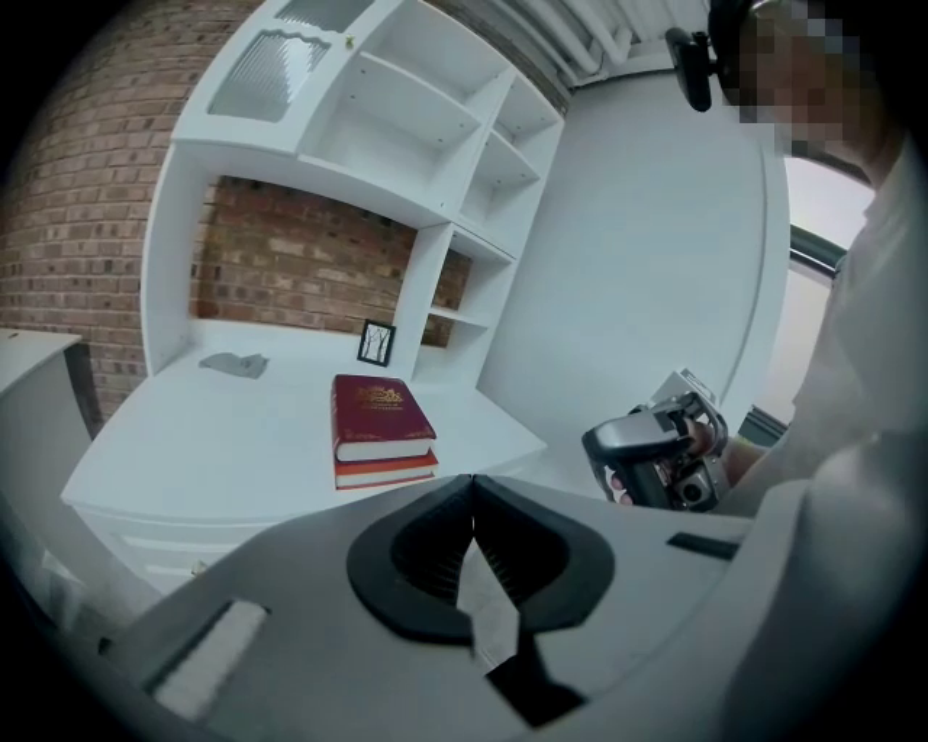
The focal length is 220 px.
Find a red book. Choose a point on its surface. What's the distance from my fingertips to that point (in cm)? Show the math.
Where the fingertips would meet: at (484, 469), depth ≈ 11.0 cm
Red book: at (379, 420), depth ≈ 34.3 cm
Ahead = object depth - fingertip depth = 34.3 - 11.0 = 23.3 cm
Right of the fingertips ≈ -15.7 cm
Down from the fingertips ≈ 3.3 cm
Distance = sqrt(ahead^2 + right^2 + down^2) = sqrt(23.3^2 + (-15.7)^2 + 3.3^2) = 28.3 cm
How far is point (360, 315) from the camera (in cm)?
77.5
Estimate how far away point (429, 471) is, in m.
0.361
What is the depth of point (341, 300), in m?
0.711
